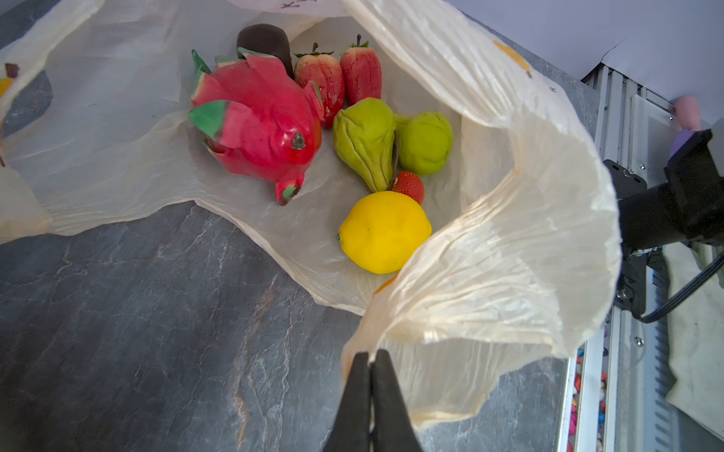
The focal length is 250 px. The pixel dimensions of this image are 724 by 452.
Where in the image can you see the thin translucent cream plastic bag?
[509,274]

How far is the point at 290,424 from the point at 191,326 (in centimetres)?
11.2

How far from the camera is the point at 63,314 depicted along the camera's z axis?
0.201 m

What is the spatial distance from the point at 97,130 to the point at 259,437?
0.310 metres

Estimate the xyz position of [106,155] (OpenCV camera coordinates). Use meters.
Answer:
(-0.252, -0.061, 0.247)

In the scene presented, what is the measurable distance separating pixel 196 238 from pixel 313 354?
0.148 meters

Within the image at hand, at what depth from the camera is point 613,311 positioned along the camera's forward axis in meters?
0.300

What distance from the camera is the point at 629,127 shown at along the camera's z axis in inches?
16.61

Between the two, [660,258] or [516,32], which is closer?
[660,258]

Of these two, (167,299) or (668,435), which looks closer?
(167,299)

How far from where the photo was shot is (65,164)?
0.238 meters

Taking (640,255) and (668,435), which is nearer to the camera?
(668,435)

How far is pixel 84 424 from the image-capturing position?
0.183m

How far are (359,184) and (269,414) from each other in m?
0.214

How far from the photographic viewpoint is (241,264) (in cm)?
23.8

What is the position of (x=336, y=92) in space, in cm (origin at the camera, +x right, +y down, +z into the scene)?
(-3.3, -13.6, 28.4)

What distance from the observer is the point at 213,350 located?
0.696 ft

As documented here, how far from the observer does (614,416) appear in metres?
0.259
